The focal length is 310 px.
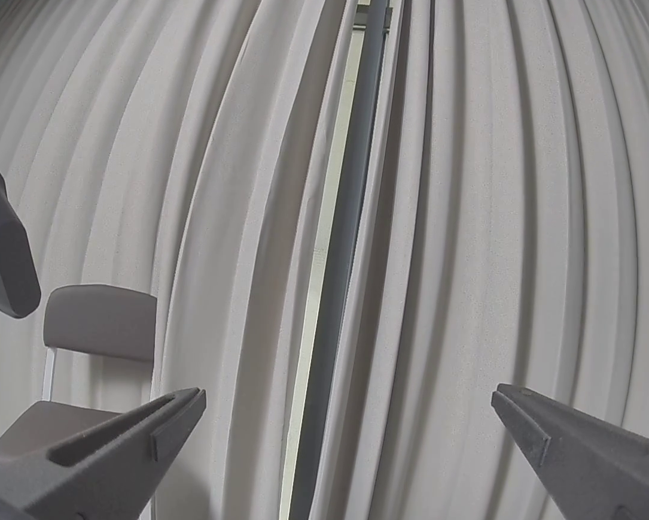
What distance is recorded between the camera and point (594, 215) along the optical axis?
0.69 m

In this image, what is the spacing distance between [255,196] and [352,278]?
12.86 inches

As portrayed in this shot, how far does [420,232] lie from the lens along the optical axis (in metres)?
0.74

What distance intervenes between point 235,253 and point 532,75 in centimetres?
105.7

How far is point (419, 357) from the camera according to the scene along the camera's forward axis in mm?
709

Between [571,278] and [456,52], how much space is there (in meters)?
0.74

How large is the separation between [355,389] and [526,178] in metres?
0.69

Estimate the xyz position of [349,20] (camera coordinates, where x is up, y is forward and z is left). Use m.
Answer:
(0.766, 0.826, -0.071)

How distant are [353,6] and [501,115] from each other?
2.000 feet

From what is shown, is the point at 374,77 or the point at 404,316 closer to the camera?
the point at 404,316

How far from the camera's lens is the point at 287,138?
778 millimetres

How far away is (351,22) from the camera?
828 mm

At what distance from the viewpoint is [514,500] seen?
61.8 centimetres

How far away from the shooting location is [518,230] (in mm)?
677

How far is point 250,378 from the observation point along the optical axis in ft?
2.40

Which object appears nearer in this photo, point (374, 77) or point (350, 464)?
point (350, 464)

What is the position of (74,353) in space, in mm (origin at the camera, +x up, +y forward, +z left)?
(-332, 889, 866)

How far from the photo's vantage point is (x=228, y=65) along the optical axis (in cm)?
91.5

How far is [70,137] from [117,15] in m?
0.62

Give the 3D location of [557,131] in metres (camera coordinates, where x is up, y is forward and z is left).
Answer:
(0.363, 0.702, -0.668)
